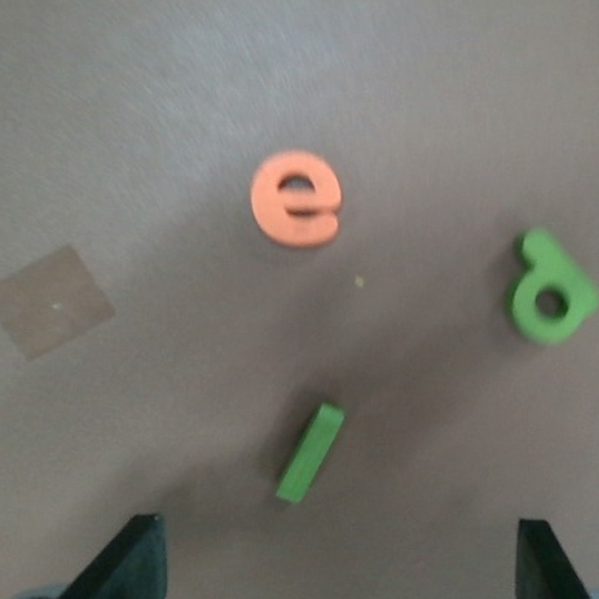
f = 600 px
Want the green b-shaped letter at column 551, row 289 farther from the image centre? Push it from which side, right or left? left
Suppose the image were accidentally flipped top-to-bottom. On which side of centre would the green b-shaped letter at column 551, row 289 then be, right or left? right
